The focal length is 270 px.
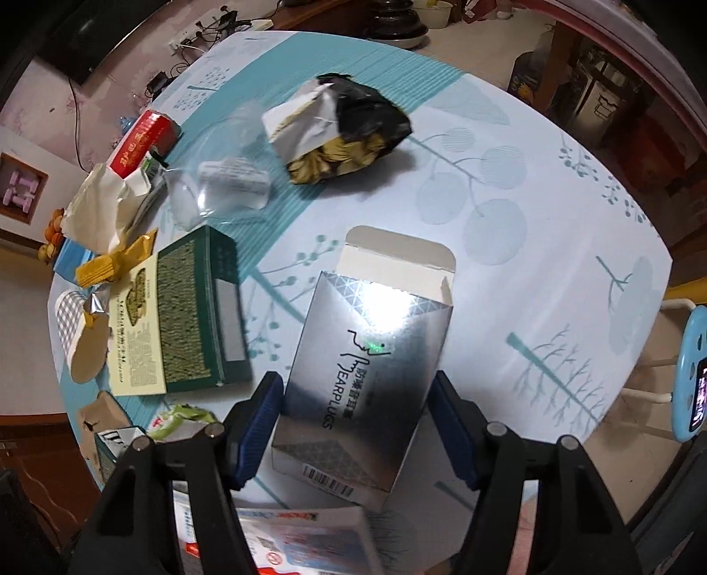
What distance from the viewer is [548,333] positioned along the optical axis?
0.115 metres

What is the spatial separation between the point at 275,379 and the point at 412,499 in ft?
0.329

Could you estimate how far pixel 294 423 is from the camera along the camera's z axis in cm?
11.1

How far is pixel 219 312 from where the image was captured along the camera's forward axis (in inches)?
5.17

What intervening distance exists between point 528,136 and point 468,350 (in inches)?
5.89

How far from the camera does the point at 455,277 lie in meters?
0.129

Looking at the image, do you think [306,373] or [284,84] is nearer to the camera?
[306,373]

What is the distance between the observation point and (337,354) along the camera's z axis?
11.1 cm

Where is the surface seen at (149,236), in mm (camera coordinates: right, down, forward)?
(-179, -59, 180)

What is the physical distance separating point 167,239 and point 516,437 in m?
0.252

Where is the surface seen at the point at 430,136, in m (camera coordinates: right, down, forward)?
(0.048, -0.106, 0.142)

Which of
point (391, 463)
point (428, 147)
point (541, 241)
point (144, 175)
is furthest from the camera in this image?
point (144, 175)

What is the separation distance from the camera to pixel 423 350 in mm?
105

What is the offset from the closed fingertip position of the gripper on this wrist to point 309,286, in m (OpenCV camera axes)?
(-0.026, -0.046, 0.016)

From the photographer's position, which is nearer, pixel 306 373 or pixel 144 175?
pixel 306 373

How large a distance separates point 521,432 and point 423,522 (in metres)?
0.075

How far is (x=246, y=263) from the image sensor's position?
157mm

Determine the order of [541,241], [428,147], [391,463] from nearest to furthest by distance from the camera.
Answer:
[391,463] < [541,241] < [428,147]

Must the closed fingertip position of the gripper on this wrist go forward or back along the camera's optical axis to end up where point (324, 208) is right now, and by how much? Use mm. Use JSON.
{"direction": "forward", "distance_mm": 21}

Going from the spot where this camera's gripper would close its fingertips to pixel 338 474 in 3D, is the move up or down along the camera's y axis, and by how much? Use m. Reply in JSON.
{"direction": "down", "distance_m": 0.040}

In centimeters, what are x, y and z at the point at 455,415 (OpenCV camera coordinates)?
(3.5, 3.9, 8.5)

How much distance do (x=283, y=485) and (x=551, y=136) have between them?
0.958 ft

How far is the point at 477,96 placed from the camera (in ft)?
0.458

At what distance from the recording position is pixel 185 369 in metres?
0.124

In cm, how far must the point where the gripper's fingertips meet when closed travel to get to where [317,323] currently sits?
3.6

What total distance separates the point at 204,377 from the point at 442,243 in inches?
5.57

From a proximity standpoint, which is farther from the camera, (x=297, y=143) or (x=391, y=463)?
(x=297, y=143)
